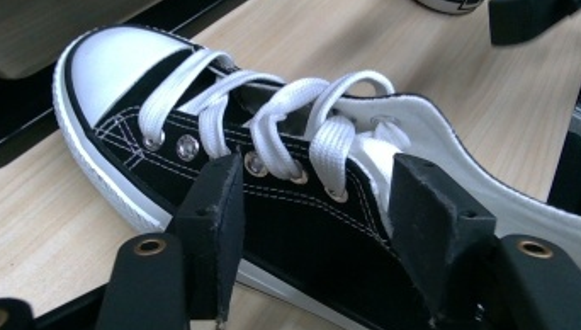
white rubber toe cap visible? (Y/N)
Y
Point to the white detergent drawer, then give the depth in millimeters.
I can't spot any white detergent drawer.
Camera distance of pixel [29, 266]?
159 mm
